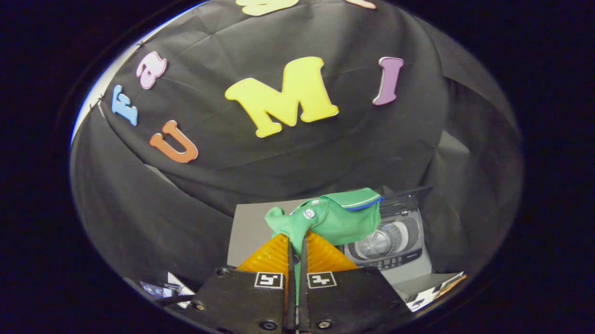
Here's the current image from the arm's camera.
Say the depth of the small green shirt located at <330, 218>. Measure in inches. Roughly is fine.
5 in
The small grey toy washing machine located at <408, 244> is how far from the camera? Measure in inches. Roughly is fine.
18 in
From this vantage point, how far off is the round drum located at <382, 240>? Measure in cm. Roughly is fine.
54 cm
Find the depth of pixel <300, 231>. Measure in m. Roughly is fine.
0.12 m
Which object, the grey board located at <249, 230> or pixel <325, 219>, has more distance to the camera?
the grey board located at <249, 230>
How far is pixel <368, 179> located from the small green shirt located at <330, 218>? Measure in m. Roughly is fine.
0.99 m
